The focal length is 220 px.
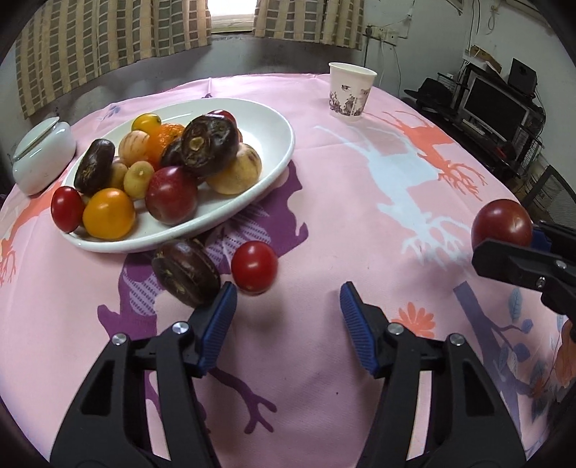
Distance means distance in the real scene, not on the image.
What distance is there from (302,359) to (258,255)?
0.06 meters

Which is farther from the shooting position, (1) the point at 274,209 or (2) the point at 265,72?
(2) the point at 265,72

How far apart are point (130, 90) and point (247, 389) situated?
40.66 inches

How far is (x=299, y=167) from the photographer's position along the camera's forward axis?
211mm

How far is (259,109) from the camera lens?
0.24 m

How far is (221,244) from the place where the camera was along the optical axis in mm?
146

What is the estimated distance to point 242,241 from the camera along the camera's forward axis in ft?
0.49

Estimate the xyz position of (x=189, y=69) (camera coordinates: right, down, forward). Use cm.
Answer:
(-39.5, -63.7, 65.2)

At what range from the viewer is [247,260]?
0.12 metres

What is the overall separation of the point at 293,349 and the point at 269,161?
0.15m

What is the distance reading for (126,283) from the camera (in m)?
0.12

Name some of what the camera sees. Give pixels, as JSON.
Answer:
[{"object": "monitor", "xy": [498, 107]}, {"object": "small speaker", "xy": [523, 75]}]

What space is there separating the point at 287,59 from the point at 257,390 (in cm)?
104.7

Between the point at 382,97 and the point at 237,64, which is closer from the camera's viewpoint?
the point at 382,97

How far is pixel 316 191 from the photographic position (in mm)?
190

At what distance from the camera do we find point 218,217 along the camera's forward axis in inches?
4.76

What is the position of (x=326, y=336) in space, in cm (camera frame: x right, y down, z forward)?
(2.2, 6.1, 11.3)

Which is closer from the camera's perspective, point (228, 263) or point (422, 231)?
point (228, 263)
